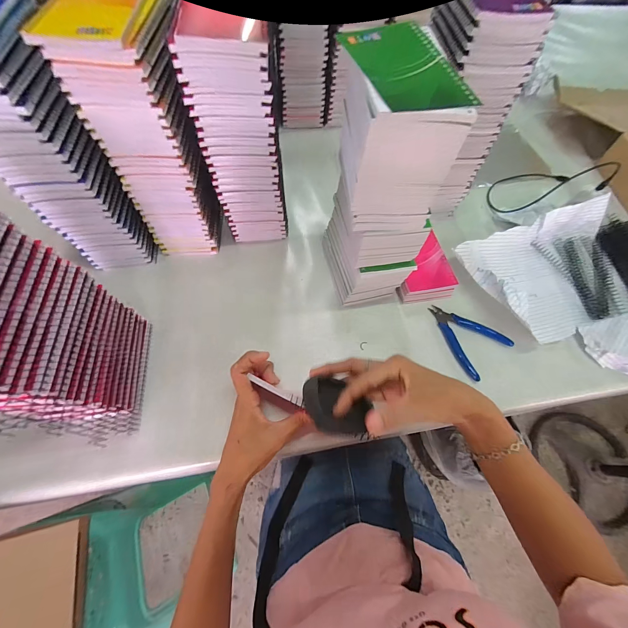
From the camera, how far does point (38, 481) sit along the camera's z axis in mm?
351

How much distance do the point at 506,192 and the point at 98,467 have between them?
2.684ft

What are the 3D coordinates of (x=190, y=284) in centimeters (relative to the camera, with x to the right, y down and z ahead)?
(-19.8, -4.8, 46.9)

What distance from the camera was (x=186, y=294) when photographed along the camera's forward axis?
1.512 ft

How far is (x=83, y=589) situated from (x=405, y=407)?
617 mm

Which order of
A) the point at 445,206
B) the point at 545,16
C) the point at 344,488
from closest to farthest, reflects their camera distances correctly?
1. the point at 545,16
2. the point at 344,488
3. the point at 445,206

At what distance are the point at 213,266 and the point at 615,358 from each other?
620 millimetres

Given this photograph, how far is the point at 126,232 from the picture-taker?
16.57 inches

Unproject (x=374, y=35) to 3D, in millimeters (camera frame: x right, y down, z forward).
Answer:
(55, -252, 265)

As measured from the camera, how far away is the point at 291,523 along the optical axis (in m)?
0.46

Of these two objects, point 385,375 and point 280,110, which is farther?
point 280,110

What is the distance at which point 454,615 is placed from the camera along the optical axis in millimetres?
228

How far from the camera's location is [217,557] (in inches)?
11.55

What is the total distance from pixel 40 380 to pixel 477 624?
402 millimetres

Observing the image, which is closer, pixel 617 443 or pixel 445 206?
pixel 445 206

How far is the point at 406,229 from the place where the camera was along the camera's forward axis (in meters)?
0.34

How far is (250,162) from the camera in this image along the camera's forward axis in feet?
1.24

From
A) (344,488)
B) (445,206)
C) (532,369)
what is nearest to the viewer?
(532,369)

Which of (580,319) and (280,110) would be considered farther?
(280,110)

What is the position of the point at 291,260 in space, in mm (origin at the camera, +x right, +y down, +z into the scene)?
(-38, -92, 499)

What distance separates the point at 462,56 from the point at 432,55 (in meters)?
0.12

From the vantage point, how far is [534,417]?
3.706 feet

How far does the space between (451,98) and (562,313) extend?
1.324ft
